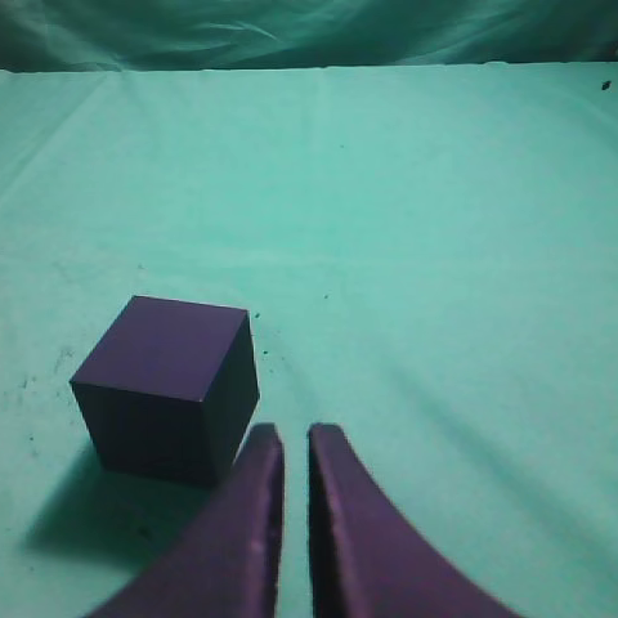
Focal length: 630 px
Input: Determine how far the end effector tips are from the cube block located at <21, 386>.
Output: ~23.8 cm.
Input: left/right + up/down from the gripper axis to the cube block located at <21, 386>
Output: 13.0 cm left, 10.3 cm down.
